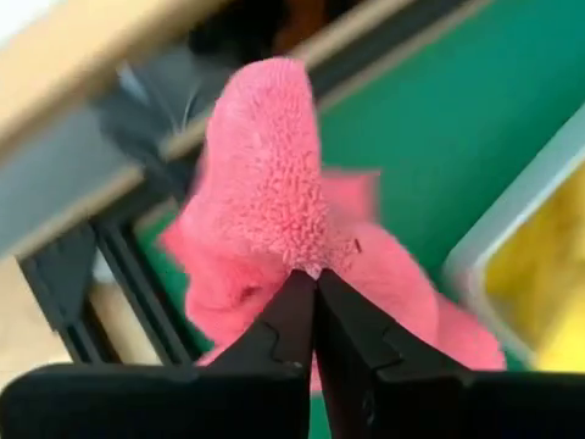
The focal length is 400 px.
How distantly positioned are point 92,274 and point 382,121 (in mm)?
220

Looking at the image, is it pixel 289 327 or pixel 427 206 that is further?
pixel 427 206

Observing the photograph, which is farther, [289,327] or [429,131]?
[429,131]

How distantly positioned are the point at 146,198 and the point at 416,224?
0.178m

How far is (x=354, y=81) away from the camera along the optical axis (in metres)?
0.269

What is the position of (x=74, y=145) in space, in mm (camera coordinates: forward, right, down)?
(287, -165, -56)

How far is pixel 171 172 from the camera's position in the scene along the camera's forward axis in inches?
9.93

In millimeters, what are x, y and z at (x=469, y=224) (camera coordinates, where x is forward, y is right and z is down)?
(256, 112, 4)

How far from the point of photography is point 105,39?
0.907ft

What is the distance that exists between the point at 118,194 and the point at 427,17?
0.236 metres

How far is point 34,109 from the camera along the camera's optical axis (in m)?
0.279

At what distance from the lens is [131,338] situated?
10.44 inches

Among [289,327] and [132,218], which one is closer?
[289,327]

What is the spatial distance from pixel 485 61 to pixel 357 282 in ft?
0.676

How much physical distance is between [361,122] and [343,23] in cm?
6.8

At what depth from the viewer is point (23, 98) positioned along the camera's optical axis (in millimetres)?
280

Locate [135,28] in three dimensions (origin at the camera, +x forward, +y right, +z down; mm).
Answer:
(275, -112, -137)

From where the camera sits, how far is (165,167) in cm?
25.1

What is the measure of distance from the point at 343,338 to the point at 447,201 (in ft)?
0.676

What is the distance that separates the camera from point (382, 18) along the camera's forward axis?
10.34 inches

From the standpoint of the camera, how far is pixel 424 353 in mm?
65
